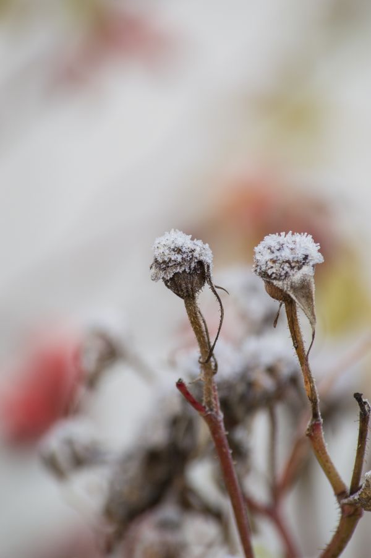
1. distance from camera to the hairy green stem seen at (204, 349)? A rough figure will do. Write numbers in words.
One hundred forty-four millimetres.
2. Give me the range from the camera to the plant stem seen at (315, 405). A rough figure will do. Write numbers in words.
One hundred forty-one millimetres.
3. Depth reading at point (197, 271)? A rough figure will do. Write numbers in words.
One hundred thirty-seven millimetres.
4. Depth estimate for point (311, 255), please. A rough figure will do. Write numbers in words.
One hundred thirty-one millimetres.
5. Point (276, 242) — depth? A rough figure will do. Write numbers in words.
One hundred thirty-three millimetres.
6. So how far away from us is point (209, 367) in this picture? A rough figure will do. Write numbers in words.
One hundred forty-six millimetres.
